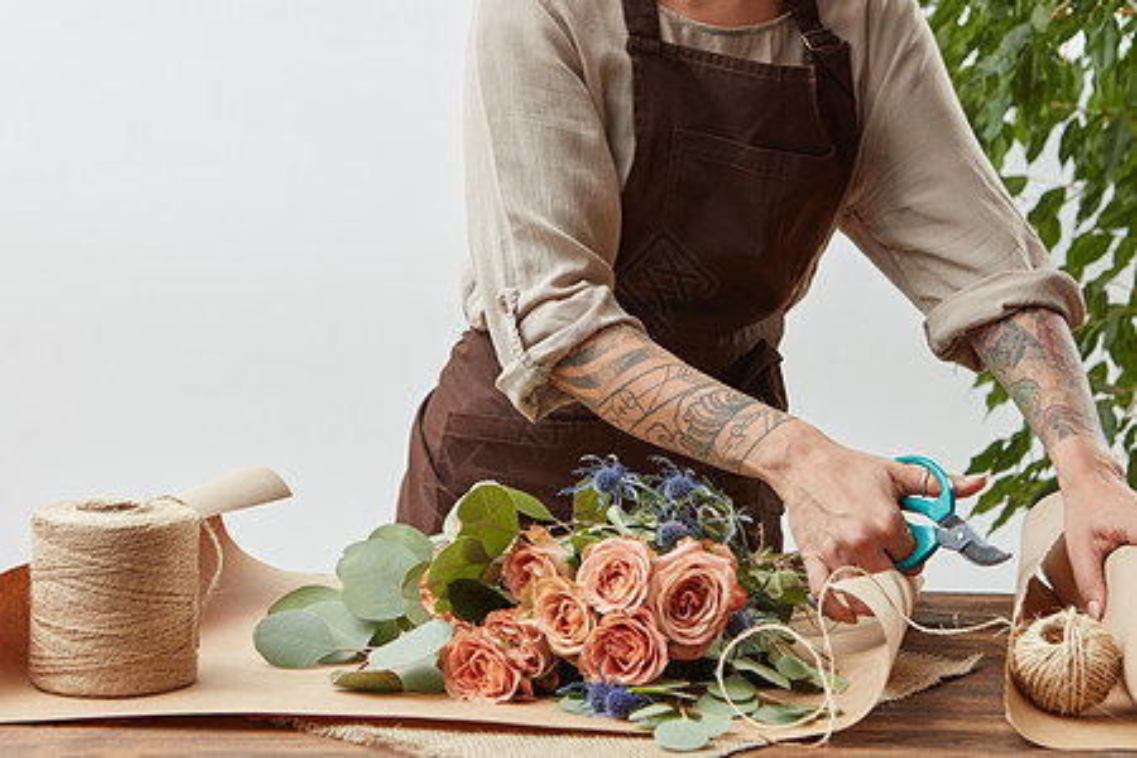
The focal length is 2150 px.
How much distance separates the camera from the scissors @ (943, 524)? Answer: about 1.49 m
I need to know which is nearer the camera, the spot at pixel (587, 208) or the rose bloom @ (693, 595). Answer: the rose bloom @ (693, 595)
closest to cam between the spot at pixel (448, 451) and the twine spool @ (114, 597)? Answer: the twine spool @ (114, 597)
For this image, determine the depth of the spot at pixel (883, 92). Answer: about 1.85 m
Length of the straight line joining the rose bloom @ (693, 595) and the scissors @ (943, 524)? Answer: about 0.19 m
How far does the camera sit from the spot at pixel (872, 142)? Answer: about 1.87 m
